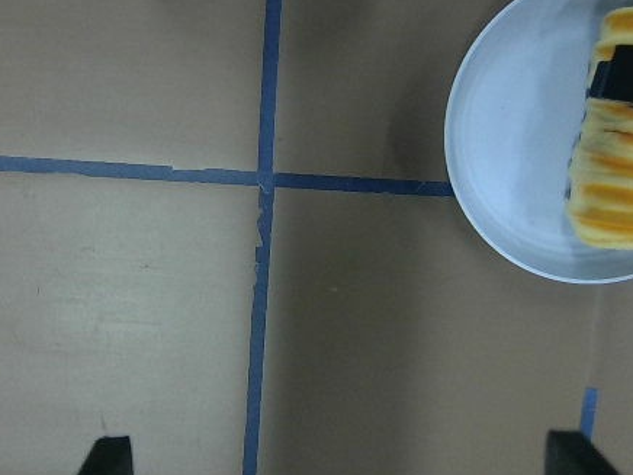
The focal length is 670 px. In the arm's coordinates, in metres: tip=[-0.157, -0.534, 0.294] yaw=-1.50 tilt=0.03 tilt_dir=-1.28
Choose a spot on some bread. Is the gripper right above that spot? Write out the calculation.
Bread: at (622, 166)
Going straight down, the gripper lands at: (292, 243)
Gap right in the picture ≈ 0.202 m
Gap up in the picture ≈ 0.050 m
Picture right, in the arm's axes = (cos(yaw), sin(yaw)) = (cos(-1.50), sin(-1.50)) = (0.071, -0.997)
Picture up, in the arm's axes = (-sin(yaw), cos(yaw)) = (0.997, 0.071)
Move = gap right × picture right + gap up × picture up = 0.202 × (0.071, -0.997) + 0.050 × (0.997, 0.071) = (0.064, -0.198) m
New position = tip + move = (-0.157, -0.534) + (0.064, -0.198) = (-0.093, -0.732) m
Distance to move = √(0.064² + (-0.198)²) = 0.208 m
Lined up (within 0.02 m)? 0.208 ≥ 0.02, so no
